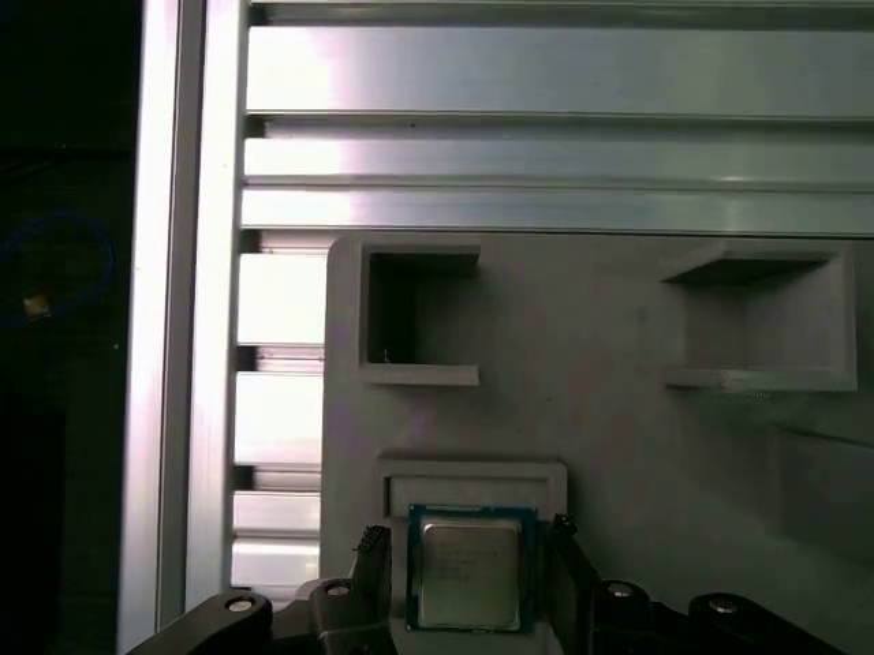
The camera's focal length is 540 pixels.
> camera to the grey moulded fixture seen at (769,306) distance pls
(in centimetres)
roughly 15.9 cm
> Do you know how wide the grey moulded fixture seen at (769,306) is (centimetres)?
roughly 4.7 cm
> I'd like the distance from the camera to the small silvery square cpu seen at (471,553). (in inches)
roughly 6.2 in
